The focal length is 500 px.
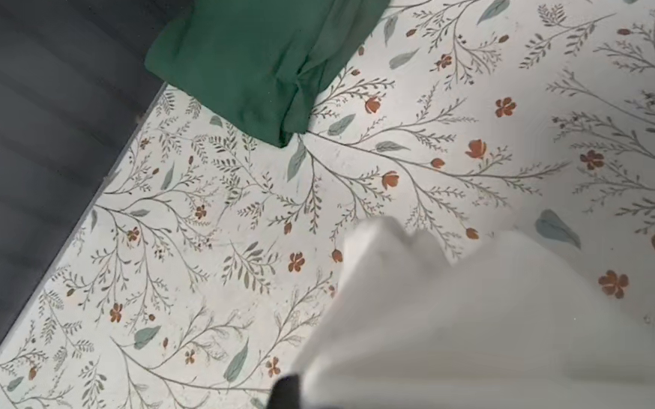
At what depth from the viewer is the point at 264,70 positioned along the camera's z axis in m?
0.492

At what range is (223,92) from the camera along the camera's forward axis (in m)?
0.510

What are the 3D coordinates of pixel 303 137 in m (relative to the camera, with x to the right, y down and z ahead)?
(-0.026, -0.064, 0.489)

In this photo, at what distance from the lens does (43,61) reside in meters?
0.555

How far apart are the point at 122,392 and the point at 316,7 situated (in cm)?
38.3

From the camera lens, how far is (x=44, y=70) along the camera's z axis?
0.560 m

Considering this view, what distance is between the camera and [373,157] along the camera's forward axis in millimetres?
448

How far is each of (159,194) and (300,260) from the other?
7.81 inches

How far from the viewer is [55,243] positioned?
65.2 cm

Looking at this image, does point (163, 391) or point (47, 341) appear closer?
point (163, 391)

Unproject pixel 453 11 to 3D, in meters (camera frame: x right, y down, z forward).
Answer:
(0.116, -0.171, 0.457)

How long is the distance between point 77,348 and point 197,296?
151 mm

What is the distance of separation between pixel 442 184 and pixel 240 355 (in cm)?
21.4

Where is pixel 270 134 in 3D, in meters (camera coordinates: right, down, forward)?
(-0.058, -0.066, 0.489)

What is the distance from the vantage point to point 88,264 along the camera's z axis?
1.857ft

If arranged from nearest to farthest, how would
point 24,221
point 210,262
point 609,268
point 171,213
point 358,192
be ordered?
point 609,268 → point 358,192 → point 210,262 → point 171,213 → point 24,221

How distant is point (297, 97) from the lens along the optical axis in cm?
48.5

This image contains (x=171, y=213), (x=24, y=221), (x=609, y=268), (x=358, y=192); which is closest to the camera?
(x=609, y=268)

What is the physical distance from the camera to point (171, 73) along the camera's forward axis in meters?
0.572

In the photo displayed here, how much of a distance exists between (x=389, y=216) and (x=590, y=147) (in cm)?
15.7

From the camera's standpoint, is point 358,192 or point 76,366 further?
point 76,366

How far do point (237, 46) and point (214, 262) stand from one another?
20.5cm

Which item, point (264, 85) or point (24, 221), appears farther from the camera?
point (24, 221)
